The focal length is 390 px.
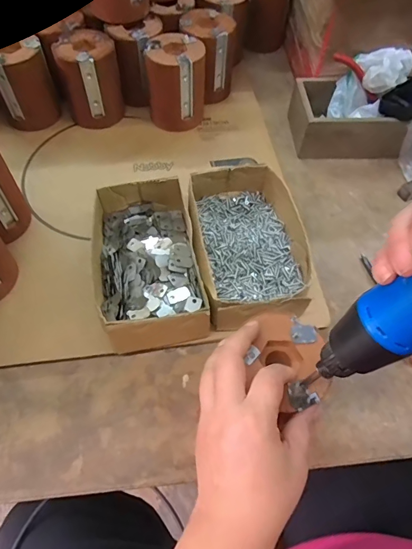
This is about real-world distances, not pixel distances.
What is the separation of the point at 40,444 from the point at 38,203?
28.4 centimetres

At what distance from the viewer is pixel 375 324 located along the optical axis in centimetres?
19.4

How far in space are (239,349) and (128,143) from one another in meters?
0.397

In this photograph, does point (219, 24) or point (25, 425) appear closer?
point (25, 425)

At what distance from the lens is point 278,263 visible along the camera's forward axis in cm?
40.6

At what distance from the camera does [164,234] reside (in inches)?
17.50

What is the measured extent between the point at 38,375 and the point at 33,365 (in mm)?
12

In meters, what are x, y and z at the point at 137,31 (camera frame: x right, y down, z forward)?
(-0.092, -0.326, 0.518)

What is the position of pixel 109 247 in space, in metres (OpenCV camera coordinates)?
(-0.108, -0.031, 0.434)

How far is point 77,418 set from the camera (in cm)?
35.9

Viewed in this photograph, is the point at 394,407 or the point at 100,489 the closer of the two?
the point at 100,489

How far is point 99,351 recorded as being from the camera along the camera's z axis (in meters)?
0.389

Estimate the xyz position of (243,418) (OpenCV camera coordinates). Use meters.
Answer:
(0.023, 0.087, 0.234)

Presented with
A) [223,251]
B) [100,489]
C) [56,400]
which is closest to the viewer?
[100,489]

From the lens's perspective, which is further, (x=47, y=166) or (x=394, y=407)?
(x=47, y=166)

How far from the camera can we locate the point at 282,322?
0.308 m

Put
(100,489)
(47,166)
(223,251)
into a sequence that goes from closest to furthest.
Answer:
(100,489) → (223,251) → (47,166)

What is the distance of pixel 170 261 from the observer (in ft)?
1.348

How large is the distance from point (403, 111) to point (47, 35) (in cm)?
47.4

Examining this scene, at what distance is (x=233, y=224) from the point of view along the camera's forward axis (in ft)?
1.482

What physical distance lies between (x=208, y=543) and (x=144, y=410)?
161mm

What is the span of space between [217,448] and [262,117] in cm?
48.7

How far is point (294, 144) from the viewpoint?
1.870 ft
